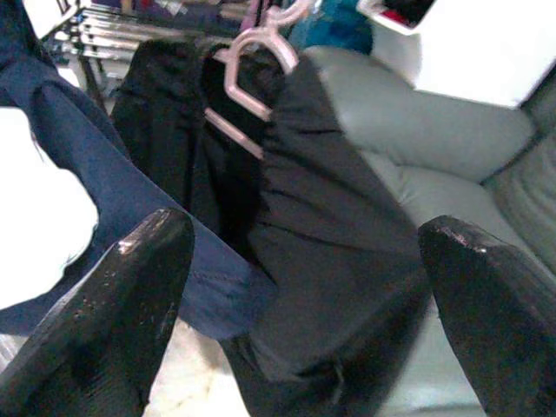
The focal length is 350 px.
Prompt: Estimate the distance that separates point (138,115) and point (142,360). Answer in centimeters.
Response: 36.0 centimeters

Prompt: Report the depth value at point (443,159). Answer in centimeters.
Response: The camera is 89.7 centimeters from point (443,159).

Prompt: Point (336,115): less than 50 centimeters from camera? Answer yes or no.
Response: Yes

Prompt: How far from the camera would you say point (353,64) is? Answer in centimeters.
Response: Somewhere near 91.3 centimeters.

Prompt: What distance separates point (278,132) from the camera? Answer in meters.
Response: Roughly 0.257 meters from the viewpoint.

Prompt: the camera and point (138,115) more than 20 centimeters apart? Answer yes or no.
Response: Yes

